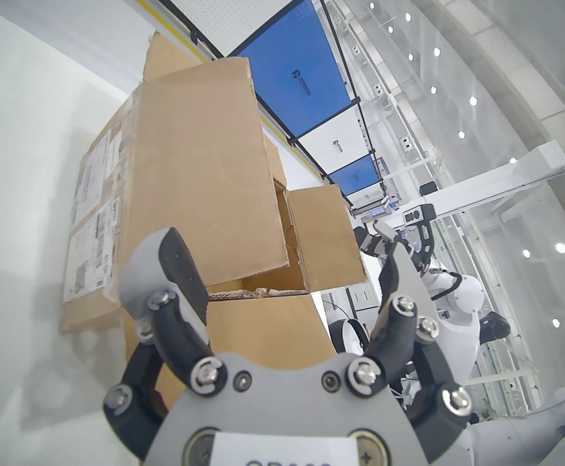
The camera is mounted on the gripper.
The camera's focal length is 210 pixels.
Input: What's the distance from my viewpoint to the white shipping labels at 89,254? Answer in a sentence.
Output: The camera sees the white shipping labels at 89,254 at a depth of 0.6 feet.
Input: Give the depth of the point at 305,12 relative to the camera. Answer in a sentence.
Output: The range from the camera to the point at 305,12 is 5.8 feet.
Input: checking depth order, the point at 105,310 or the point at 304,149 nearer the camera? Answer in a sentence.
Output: Between the point at 105,310 and the point at 304,149, the lens is nearest to the point at 105,310.
